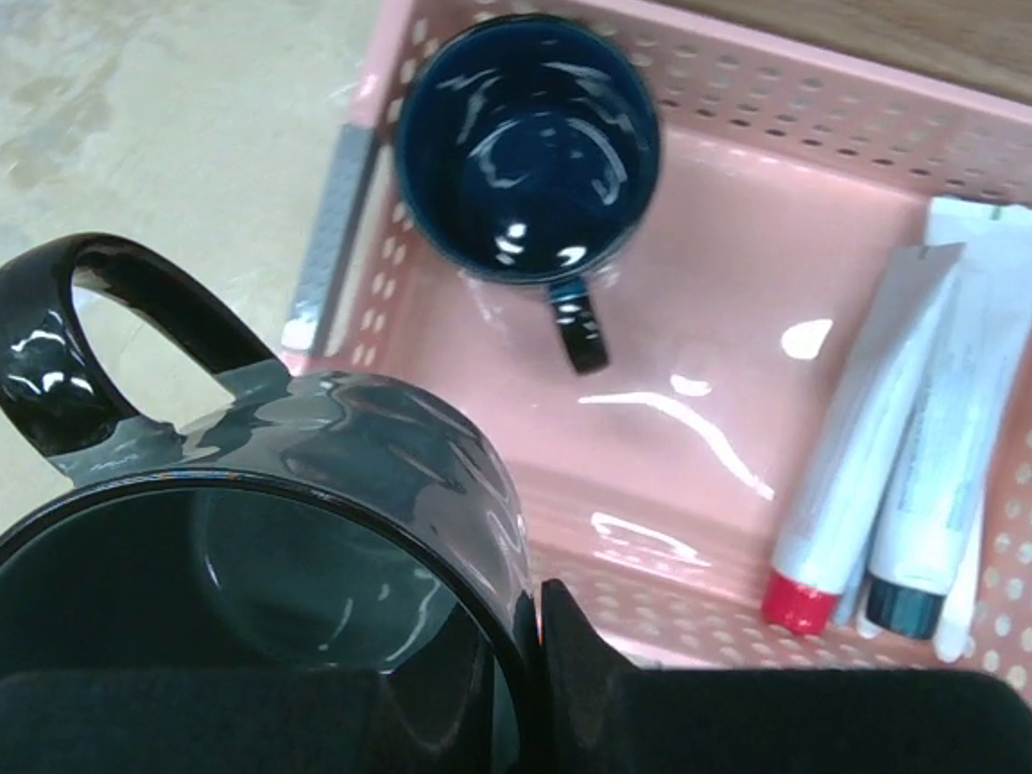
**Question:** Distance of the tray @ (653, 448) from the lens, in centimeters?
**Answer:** Close to 34 centimeters.

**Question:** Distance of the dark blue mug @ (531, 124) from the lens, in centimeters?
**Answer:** Close to 33 centimeters.

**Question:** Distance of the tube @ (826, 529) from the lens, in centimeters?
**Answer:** Close to 30 centimeters.

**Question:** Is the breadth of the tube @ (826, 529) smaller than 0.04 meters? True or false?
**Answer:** True.

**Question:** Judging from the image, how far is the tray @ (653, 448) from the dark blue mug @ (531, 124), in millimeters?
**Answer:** About 147 millimeters.

